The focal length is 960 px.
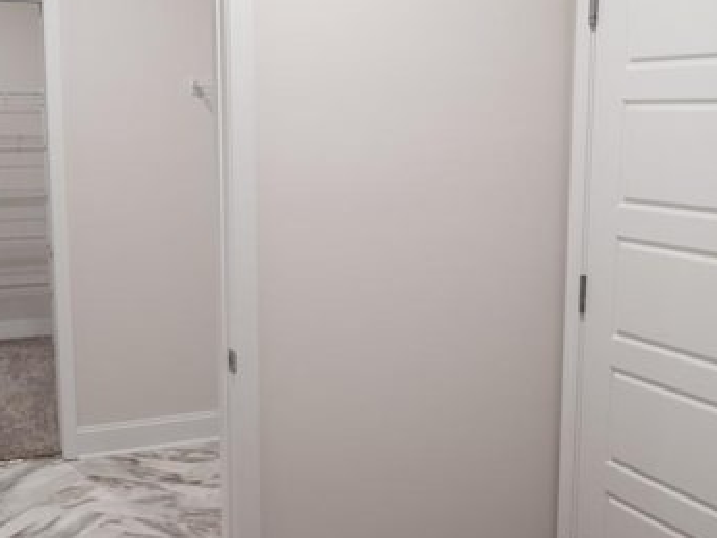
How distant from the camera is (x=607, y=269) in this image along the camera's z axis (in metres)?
2.69

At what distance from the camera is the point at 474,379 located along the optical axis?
2.82 meters

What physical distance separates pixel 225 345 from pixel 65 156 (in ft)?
7.07

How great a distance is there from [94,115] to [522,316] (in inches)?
96.2

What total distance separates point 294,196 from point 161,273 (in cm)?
224

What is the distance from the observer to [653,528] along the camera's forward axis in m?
2.58

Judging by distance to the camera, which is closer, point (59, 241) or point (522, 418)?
point (522, 418)

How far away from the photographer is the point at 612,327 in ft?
8.84

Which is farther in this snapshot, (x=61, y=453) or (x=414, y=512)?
(x=61, y=453)

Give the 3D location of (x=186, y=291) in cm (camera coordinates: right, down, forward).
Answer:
(-84, 11, 467)

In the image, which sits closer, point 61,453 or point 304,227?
point 304,227

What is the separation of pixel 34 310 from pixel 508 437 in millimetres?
5078

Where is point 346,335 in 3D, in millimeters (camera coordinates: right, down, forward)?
(-34, 184, 2642)

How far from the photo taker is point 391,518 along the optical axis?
9.08 feet

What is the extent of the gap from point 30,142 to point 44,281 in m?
1.01

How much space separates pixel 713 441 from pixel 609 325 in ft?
1.53

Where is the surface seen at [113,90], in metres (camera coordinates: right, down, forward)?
(-1.12, -0.82, 4.42)

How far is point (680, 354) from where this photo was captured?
246 centimetres

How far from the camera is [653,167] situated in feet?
8.19

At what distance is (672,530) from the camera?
2515 mm

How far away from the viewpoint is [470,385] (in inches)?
111
